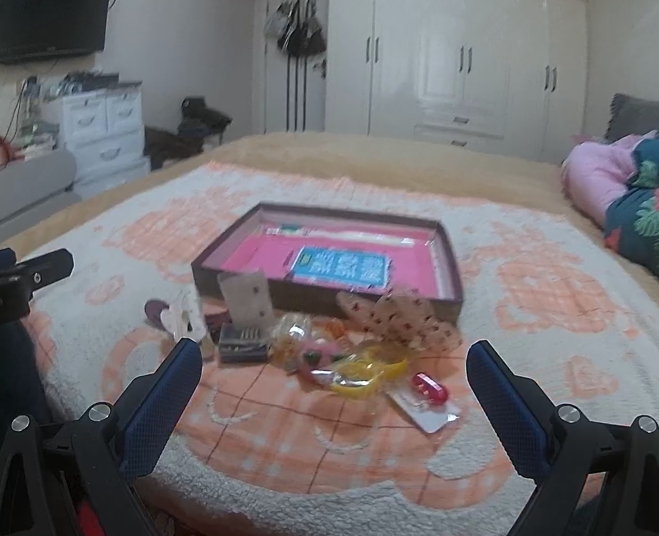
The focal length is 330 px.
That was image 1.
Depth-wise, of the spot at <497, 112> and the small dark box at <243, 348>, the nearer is the small dark box at <243, 348>.
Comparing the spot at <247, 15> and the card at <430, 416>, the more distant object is the spot at <247, 15>.
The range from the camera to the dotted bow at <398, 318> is 0.25 meters.
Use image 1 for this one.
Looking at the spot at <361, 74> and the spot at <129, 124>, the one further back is the spot at <361, 74>.
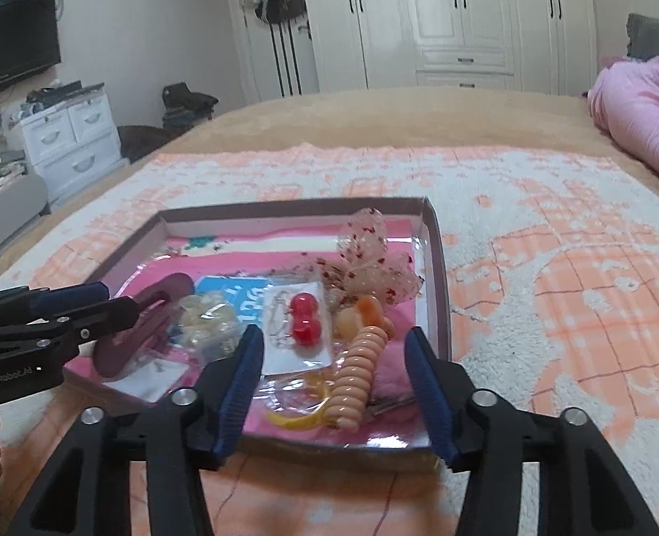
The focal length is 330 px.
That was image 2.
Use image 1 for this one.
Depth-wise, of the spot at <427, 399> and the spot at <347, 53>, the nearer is the spot at <427, 399>.
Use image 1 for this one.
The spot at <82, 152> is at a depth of 1.16 meters.
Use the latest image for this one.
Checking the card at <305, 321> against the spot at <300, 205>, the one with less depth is the card at <305, 321>.
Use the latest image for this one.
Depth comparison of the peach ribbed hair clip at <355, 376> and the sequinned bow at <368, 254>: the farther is the sequinned bow.
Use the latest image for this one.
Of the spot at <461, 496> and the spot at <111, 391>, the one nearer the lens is the spot at <461, 496>.
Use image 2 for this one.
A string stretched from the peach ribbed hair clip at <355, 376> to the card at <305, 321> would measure 0.04 meters.
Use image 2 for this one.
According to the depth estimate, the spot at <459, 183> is 0.37 meters from the camera.
